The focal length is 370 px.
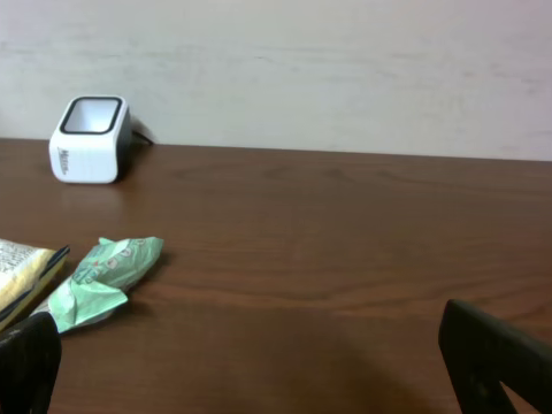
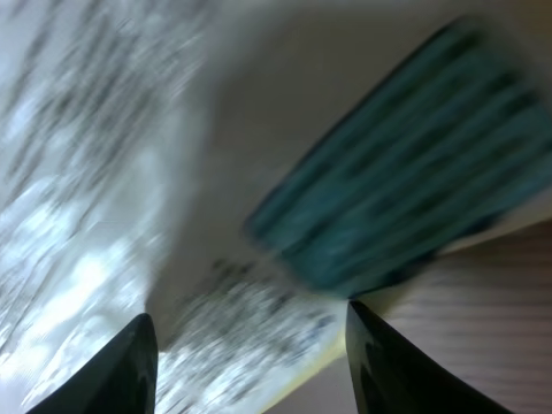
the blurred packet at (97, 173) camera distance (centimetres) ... 12.9
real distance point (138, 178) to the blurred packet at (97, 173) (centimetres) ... 1.8
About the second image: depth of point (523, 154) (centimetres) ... 9.7
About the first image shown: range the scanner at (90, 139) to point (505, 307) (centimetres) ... 47.5
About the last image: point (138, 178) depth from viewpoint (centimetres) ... 12.5
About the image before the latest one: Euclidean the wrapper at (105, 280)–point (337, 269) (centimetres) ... 21.0
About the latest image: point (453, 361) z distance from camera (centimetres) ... 11.8
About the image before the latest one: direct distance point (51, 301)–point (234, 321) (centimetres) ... 13.9
